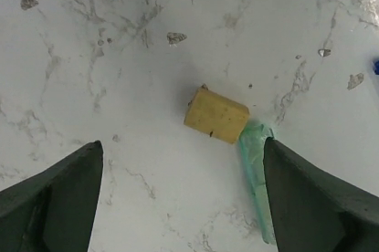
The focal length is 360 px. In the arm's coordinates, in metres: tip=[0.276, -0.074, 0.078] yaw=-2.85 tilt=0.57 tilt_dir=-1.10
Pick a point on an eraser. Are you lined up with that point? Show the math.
Eraser: at (216, 115)
Going straight down, the gripper lands at: (194, 106)
Error right in the picture ≈ 0.013 m
Error up in the picture ≈ -0.005 m
Picture right, in the arm's axes = (cos(yaw), sin(yaw)) = (cos(-2.85), sin(-2.85)) = (-0.958, -0.287)
Picture up, in the arm's axes = (-sin(yaw), cos(yaw)) = (0.287, -0.958)
Move = error right × picture right + error up × picture up = 0.013 × (-0.958, -0.287) + (-0.005) × (0.287, -0.958) = (-0.014, 0.001) m
Goal = tip + move = (0.276, -0.074) + (-0.014, 0.001) = (0.262, -0.073) m
Length of the move = √((-0.014)² + 0.001²) = 0.014 m
Lined up (within 0.02 m)? 0.014 < 0.02, so yes
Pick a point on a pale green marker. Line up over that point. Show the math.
Pale green marker: at (256, 178)
Going straight down, the gripper lands at: (194, 106)
Error right in the picture ≈ 0.037 m
Error up in the picture ≈ -0.046 m
Picture right, in the arm's axes = (cos(yaw), sin(yaw)) = (cos(-2.85), sin(-2.85)) = (-0.958, -0.287)
Picture up, in the arm's axes = (-sin(yaw), cos(yaw)) = (0.287, -0.958)
Move = error right × picture right + error up × picture up = 0.037 × (-0.958, -0.287) + (-0.046) × (0.287, -0.958) = (-0.049, 0.033) m
Goal = tip + move = (0.276, -0.074) + (-0.049, 0.033) = (0.227, -0.041) m
Length of the move = √((-0.049)² + 0.033²) = 0.059 m
Already lined up (within 0.02 m)? 0.059 ≥ 0.02, so no
